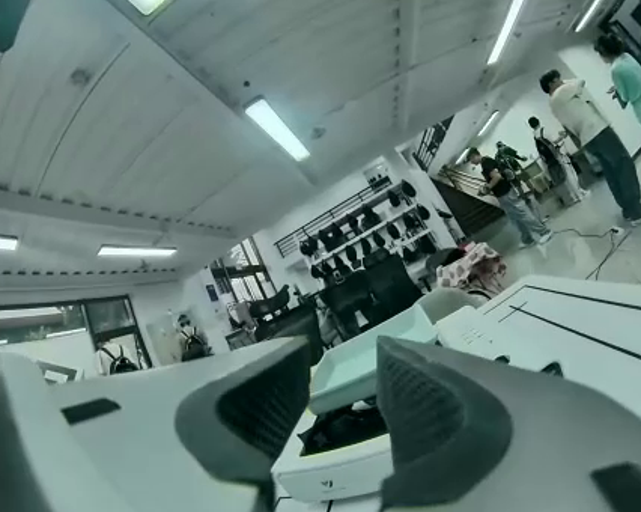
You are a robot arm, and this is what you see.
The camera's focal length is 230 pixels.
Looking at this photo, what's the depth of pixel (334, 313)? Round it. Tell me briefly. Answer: Approximately 2.2 m.
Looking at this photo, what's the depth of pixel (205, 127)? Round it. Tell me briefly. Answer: Approximately 1.8 m.
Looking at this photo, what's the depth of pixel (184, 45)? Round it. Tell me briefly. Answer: Approximately 1.1 m.
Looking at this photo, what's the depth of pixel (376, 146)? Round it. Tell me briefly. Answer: Approximately 3.4 m.
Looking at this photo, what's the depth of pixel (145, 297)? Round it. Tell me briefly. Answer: Approximately 3.8 m.
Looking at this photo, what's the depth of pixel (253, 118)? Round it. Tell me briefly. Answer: Approximately 1.6 m.
